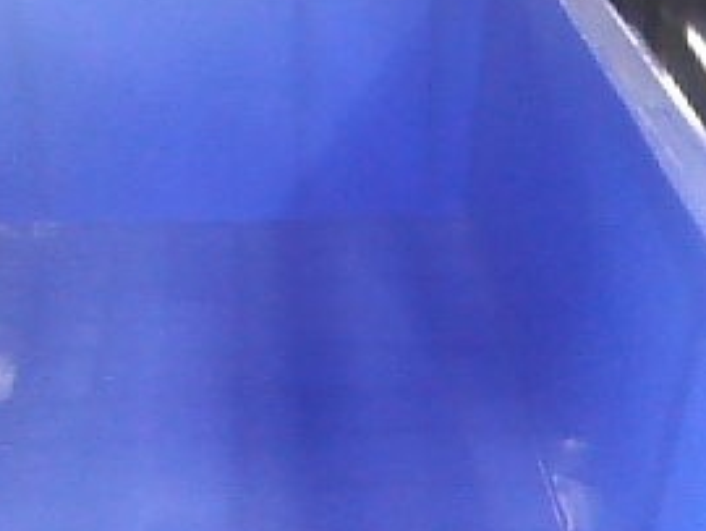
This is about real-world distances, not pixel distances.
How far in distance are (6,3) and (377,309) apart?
22.8 centimetres

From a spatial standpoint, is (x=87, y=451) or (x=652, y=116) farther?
(x=87, y=451)

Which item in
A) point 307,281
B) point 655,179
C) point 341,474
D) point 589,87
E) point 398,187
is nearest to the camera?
point 655,179

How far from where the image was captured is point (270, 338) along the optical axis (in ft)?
1.93

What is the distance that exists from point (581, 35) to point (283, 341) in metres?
0.20

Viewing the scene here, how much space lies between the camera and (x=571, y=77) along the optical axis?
1.583 feet

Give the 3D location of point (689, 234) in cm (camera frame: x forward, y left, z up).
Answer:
(36.1, -9.2, 0.9)

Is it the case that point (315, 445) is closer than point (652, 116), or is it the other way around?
point (652, 116)

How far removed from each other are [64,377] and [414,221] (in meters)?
0.21

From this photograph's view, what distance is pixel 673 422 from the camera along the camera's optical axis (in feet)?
1.22

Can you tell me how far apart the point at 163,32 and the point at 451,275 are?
0.18 meters

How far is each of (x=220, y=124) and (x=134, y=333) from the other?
0.12 m

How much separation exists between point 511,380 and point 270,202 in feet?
0.59

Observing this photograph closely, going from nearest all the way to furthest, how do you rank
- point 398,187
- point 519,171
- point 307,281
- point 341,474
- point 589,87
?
point 589,87 → point 341,474 → point 519,171 → point 307,281 → point 398,187

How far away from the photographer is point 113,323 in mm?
597

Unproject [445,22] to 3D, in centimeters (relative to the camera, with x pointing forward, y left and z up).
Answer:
(63.6, -4.5, 11.8)

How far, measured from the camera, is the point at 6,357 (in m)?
0.57

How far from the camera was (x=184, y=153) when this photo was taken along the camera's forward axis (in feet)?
2.16

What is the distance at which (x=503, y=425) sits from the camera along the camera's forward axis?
53.7 centimetres

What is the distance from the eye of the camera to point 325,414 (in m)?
0.54

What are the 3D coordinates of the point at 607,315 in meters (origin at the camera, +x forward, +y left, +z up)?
(0.437, -0.085, -0.017)

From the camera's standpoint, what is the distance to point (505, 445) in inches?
20.64

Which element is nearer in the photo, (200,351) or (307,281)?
(200,351)
